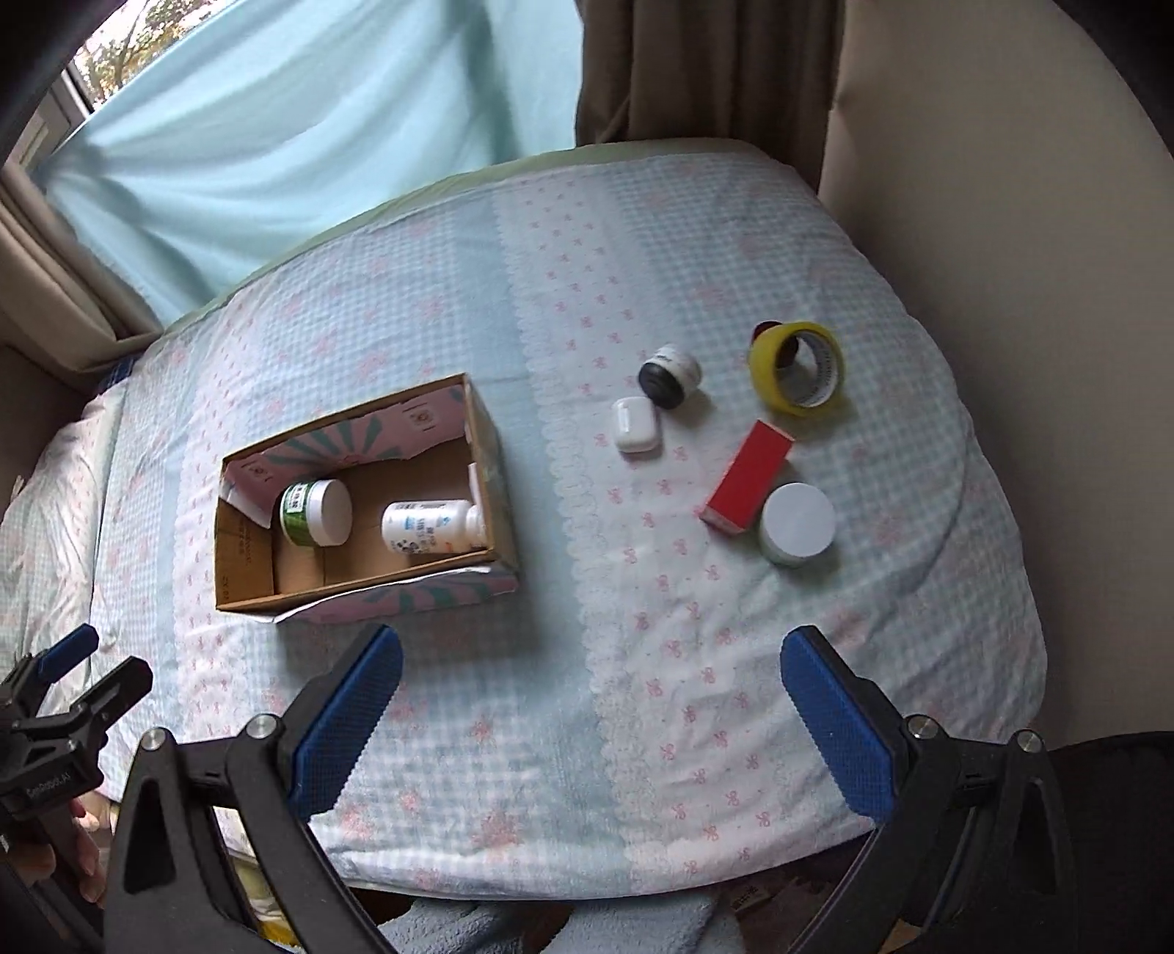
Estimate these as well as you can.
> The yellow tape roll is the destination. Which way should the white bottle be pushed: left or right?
right
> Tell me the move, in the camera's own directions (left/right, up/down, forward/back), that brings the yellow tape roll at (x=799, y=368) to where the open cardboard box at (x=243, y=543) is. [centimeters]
61.9 cm to the left, 19.4 cm down, 5.3 cm back
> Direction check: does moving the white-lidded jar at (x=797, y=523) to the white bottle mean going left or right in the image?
left
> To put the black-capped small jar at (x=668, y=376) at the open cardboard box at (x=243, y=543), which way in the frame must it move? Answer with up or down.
down
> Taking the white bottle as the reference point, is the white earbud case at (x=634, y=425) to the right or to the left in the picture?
right
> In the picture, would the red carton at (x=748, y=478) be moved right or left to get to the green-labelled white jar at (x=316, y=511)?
left
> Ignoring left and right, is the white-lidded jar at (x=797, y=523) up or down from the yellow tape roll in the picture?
down
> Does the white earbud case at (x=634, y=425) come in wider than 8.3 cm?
no
